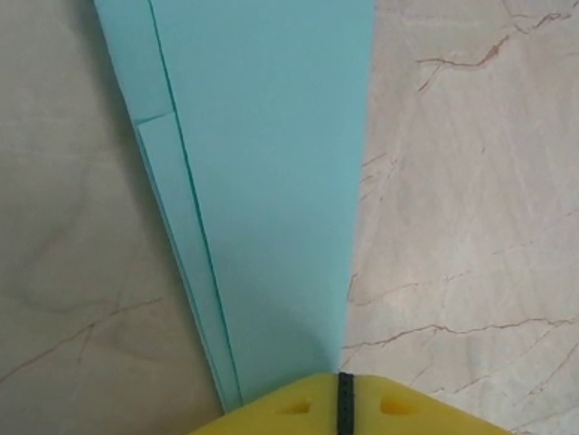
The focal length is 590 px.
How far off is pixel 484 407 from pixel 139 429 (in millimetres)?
79

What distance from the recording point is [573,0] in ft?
0.43

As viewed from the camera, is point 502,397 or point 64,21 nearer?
point 64,21

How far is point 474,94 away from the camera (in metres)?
0.11

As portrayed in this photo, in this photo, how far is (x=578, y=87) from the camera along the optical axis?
5.42 inches

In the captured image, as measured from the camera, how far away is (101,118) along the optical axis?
7.1cm

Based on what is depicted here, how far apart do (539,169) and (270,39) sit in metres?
0.08

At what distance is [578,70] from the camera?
0.449 ft

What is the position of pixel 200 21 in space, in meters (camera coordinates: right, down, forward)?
(-0.011, -0.024, 0.073)

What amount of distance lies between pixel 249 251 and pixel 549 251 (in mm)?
87

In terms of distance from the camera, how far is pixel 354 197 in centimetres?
9.3

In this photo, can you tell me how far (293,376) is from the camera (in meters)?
0.09

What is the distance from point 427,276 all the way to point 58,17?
7.6cm

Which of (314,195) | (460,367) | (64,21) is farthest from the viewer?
(460,367)

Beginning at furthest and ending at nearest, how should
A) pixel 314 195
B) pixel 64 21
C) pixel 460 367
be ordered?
pixel 460 367, pixel 314 195, pixel 64 21

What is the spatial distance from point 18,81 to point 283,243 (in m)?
0.04

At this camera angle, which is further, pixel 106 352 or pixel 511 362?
pixel 511 362

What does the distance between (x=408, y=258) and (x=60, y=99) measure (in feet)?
0.21

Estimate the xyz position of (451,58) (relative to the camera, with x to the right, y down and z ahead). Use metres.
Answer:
(0.031, -0.030, 0.108)

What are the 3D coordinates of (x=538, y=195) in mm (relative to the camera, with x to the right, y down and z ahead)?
(58, -5, 131)

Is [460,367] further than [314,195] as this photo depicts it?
Yes

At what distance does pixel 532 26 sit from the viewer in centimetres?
12.3

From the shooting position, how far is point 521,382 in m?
0.13
